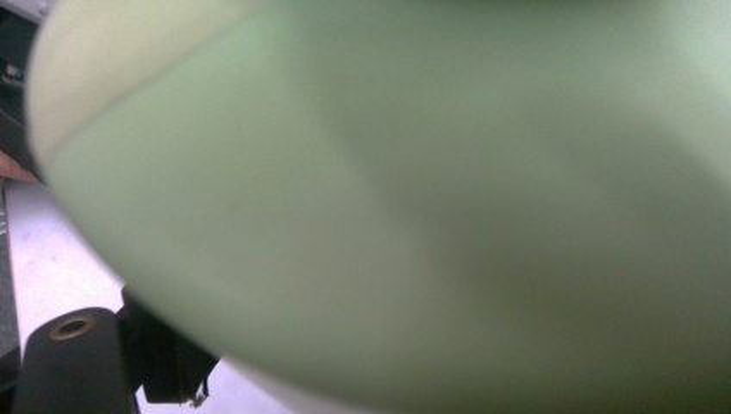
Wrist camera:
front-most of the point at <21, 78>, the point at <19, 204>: point at <21, 78>
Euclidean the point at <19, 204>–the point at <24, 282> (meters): 0.07
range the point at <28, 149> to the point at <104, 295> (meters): 0.10
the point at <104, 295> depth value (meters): 0.22
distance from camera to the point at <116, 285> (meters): 0.23
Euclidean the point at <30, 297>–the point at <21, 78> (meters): 0.13
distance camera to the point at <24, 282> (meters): 0.23
